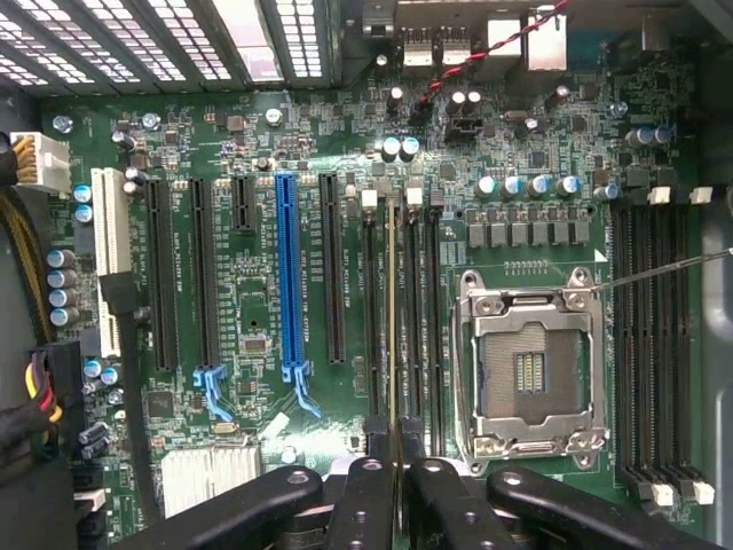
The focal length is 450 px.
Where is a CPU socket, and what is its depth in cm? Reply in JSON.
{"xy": [528, 344], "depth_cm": 22.2}
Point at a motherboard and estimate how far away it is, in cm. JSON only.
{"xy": [349, 254], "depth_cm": 22.0}
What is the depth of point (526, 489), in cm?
9.9
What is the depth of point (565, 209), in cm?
22.4
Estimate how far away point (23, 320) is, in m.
0.206
